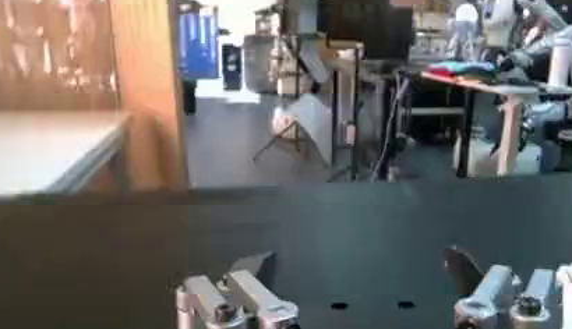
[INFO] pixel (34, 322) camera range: 0.4 m
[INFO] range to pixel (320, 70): 3.9 m
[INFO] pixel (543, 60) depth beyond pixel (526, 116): 0.5 m
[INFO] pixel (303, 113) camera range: 3.4 m
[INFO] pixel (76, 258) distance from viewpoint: 0.5 m
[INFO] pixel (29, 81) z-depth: 1.3 m
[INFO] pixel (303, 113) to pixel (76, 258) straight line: 3.0 m
